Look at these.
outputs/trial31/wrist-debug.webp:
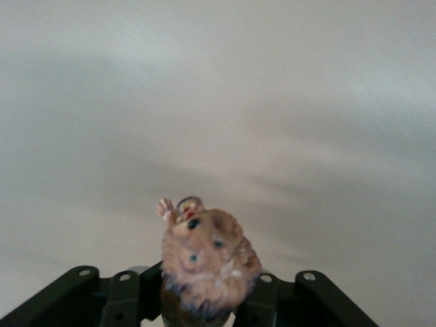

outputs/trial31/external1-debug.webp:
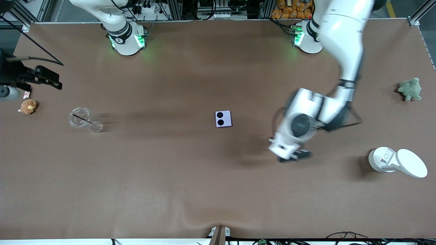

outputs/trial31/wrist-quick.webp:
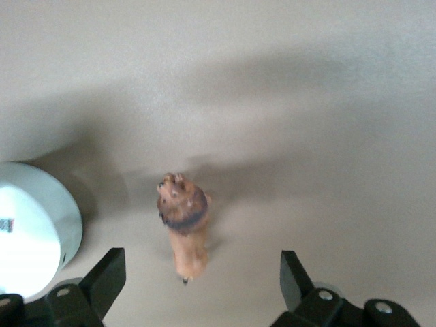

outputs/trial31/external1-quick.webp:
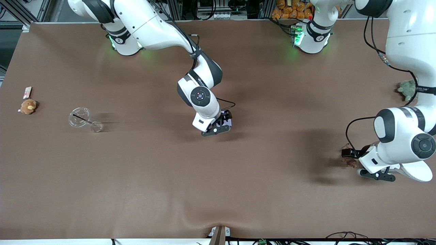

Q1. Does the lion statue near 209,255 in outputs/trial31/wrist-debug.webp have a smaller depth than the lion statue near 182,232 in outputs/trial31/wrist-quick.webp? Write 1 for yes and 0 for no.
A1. 1

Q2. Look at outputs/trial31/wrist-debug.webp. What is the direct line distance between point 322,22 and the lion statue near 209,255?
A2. 18.9 cm

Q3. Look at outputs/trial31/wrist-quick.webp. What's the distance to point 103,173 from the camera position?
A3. 23.6 cm

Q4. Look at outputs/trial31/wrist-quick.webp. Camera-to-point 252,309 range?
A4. 27.1 cm

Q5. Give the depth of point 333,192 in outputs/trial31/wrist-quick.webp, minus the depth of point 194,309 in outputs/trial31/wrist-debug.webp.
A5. 14.3 cm

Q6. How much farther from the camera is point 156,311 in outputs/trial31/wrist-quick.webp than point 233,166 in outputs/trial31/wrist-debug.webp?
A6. 3.9 cm

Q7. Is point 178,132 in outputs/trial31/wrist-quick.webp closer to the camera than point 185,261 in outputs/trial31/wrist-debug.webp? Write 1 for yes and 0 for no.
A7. 0

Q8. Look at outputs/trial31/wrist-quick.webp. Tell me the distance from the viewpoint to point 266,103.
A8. 21.8 cm

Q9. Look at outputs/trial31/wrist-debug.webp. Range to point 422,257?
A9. 23.1 cm

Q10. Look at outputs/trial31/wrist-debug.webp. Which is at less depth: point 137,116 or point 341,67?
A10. point 341,67

